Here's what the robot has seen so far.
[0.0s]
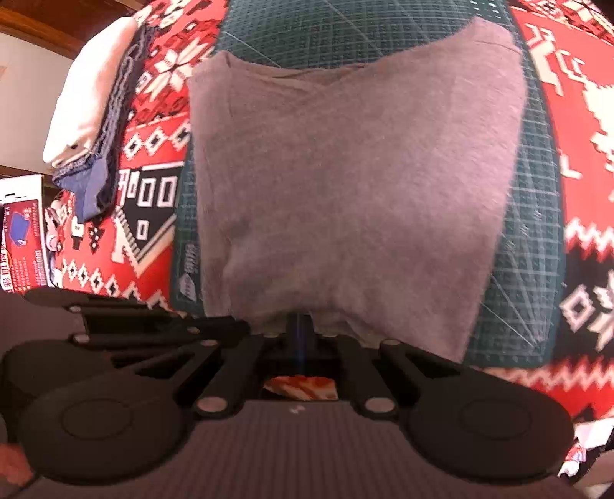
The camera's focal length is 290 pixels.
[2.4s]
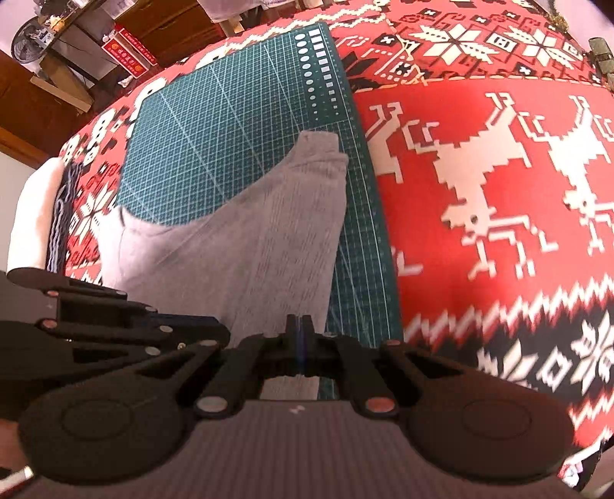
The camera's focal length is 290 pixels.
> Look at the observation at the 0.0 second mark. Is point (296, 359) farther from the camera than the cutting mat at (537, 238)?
Nope
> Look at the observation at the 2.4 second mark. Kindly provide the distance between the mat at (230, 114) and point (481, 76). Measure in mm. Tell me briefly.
Approximately 257 mm.
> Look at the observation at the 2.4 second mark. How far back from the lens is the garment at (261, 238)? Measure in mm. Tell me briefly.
Estimated at 207 mm.
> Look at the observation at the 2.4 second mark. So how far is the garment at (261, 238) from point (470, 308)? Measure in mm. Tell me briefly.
My estimate is 153 mm.
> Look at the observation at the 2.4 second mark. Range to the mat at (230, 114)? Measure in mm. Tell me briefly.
Approximately 269 mm.
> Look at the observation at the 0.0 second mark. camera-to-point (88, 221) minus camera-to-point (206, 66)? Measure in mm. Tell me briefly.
Roughly 108 mm farther from the camera.
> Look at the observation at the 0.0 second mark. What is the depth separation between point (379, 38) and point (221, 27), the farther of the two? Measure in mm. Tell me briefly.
68 mm.
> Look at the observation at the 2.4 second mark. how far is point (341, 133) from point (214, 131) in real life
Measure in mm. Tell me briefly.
I'd say 136 mm.
